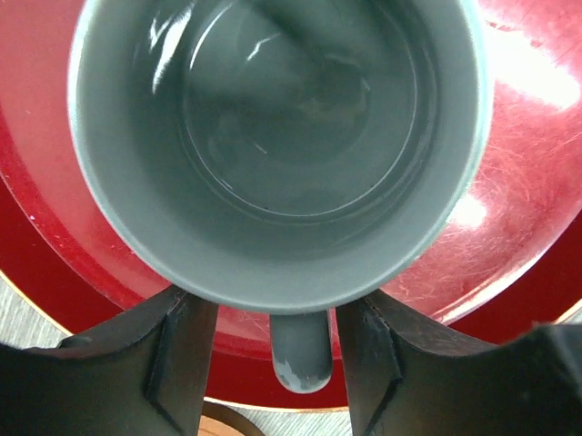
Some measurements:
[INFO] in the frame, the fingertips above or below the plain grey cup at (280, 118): below
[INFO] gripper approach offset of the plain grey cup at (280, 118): 3.7 cm
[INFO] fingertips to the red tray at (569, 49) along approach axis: 6.0 cm
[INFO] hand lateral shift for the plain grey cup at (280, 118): 0.2 cm to the right
